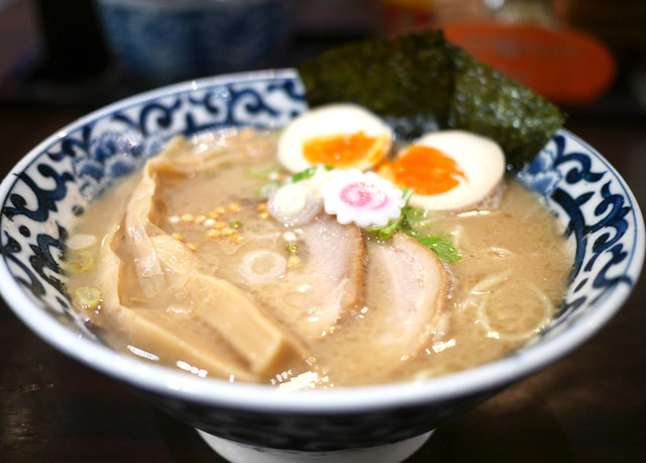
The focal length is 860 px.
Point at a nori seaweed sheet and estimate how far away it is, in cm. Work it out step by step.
Location: (433, 92)
Edges: (310, 60), (560, 124)
Size in the image = √((560 − 310)² + (124 − 60)²) = 258 px
Real size ≈ 10.6 cm
Depth = focal length × real size ÷ size in the image = 860 × 10.6 ÷ 258 = 35.3 cm
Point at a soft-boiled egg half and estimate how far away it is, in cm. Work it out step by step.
Location: (447, 170)
Edges: (381, 174), (504, 164)
Size in the image = √((504 − 381)² + (174 − 164)²) = 123 px
Real size ≈ 4.7 cm
Depth = focal length × real size ÷ size in the image = 860 × 4.7 ÷ 123 = 32.9 cm
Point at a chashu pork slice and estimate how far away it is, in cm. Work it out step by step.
Location: (403, 294)
Edges: (402, 234), (405, 359)
Size in the image = √((405 − 402)² + (359 − 234)²) = 125 px
Real size ≈ 4.0 cm
Depth = focal length × real size ÷ size in the image = 860 × 4.0 ÷ 125 = 27.5 cm
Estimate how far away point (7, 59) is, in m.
0.505
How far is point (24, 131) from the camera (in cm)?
42.9
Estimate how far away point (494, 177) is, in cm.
32.2
